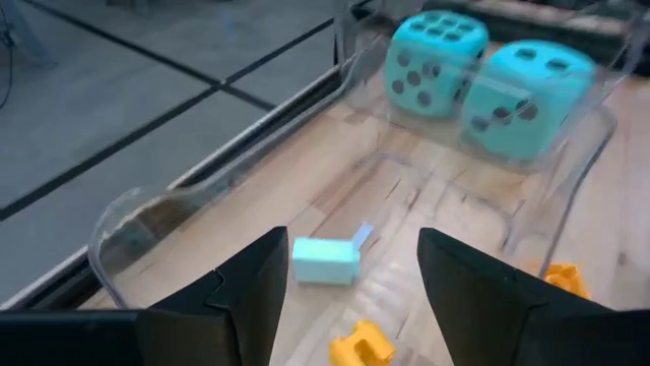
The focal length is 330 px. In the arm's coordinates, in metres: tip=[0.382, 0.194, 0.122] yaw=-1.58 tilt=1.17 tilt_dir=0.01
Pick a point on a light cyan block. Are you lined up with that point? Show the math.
Light cyan block: pixel (327, 258)
Going straight down, the gripper lands at: (352, 350)
Error right in the picture ≈ -0.013 m
Error up in the picture ≈ 0.054 m
Picture right, in the arm's axes = (cos(yaw), sin(yaw)) = (cos(-1.58), sin(-1.58)) = (-0.009, -1.000)
Picture up, in the arm's axes = (-sin(yaw), cos(yaw)) = (1.000, -0.009)
Move = error right · picture right + error up · picture up = -0.013 · (-0.009, -1.000) + 0.054 · (1.000, -0.009) = (0.054, 0.013) m
Goal = tip + move = (0.382, 0.194) + (0.054, 0.013) = (0.436, 0.207) m
Distance to move = √(0.054² + 0.013²) = 0.056 m
Lined up (within 0.02 m)? 0.056 ≥ 0.02, so no
